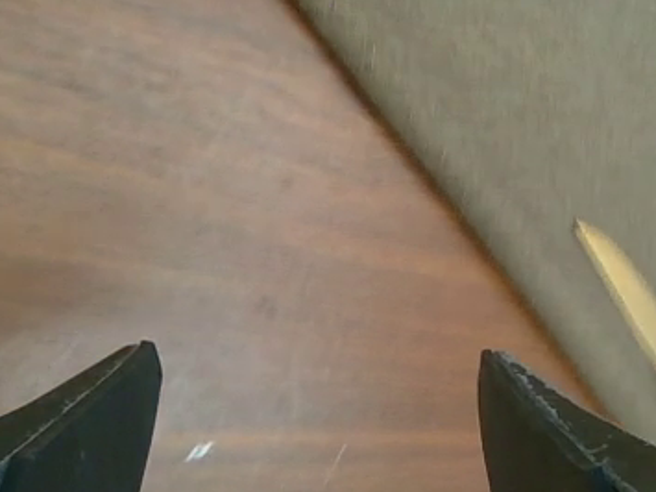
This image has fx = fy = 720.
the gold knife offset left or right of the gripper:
15 centimetres right.
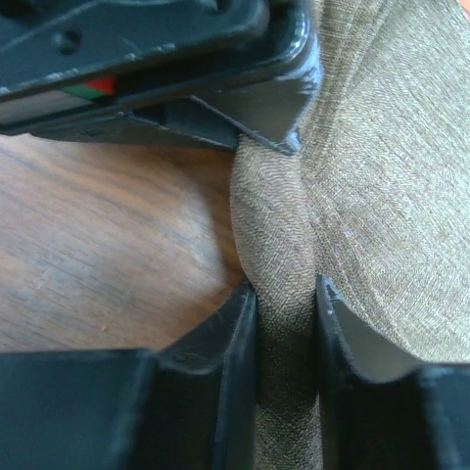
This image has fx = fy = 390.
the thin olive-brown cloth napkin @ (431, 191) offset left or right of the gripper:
7 centimetres right.
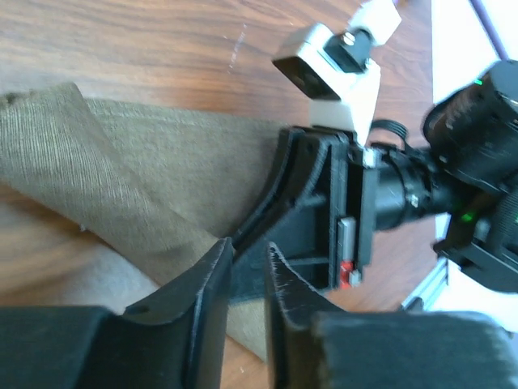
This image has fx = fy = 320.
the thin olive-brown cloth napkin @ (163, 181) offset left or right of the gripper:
5 centimetres left.
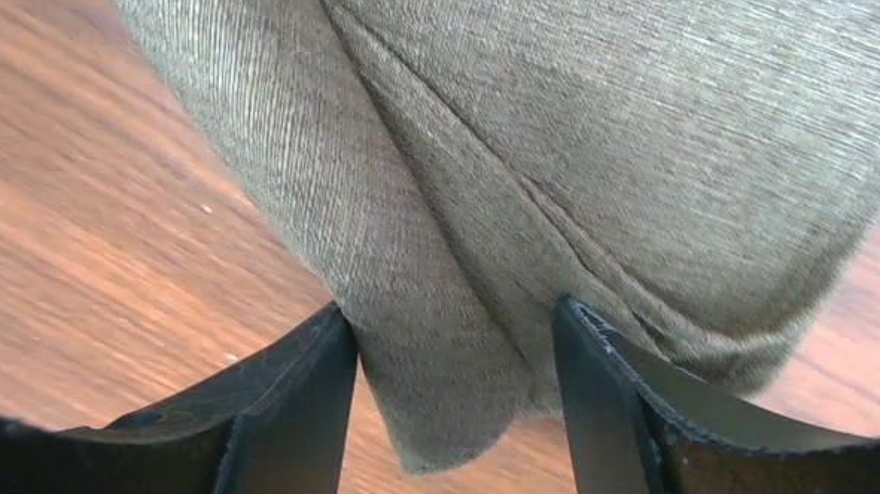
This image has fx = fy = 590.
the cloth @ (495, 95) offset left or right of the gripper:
1 centimetre right.
